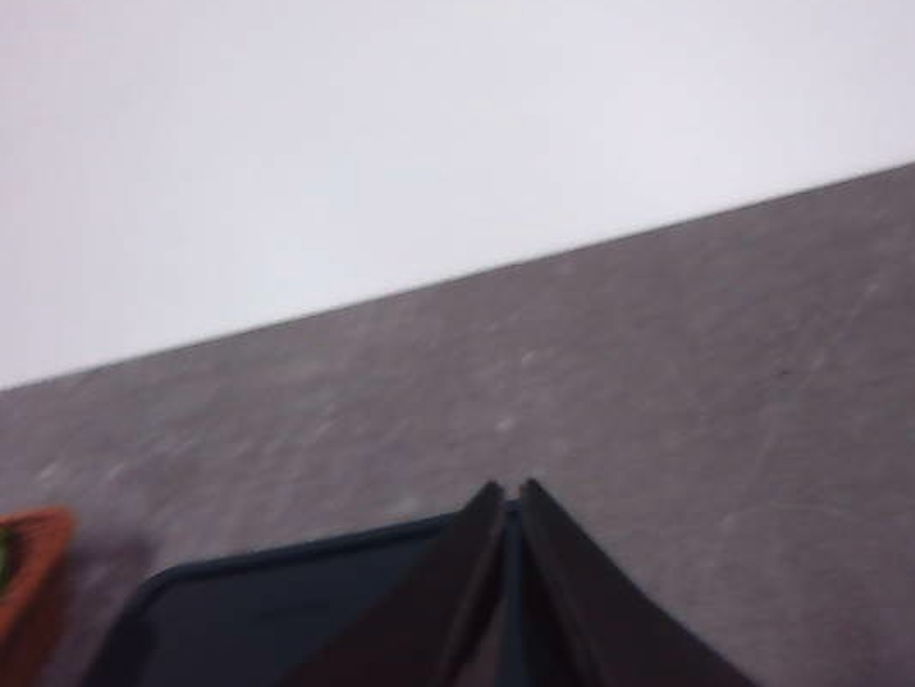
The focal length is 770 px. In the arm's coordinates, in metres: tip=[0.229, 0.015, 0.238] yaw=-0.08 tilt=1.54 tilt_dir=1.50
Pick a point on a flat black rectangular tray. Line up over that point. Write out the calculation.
Flat black rectangular tray: at (273, 638)
Spot straight below the gripper: below the picture
Offset right in the picture ~ -0.197 m
Offset up in the picture ~ 0.213 m
Picture right, in the arm's axes = (cos(yaw), sin(yaw)) = (cos(-0.08), sin(-0.08)) = (0.997, -0.080)
Picture up, in the arm's axes = (-sin(yaw), cos(yaw)) = (0.080, 0.997)
Move = offset right * picture right + offset up * picture up = -0.197 * (0.997, -0.080) + 0.213 * (0.080, 0.997) = (-0.179, 0.228) m
Target = tip + move = (0.229, 0.015) + (-0.179, 0.228) = (0.050, 0.243) m
Distance to move = sqrt((-0.179)**2 + 0.228**2) = 0.290 m
Lined up to begin with (within 0.02 m)? 0.290 >= 0.02, so no
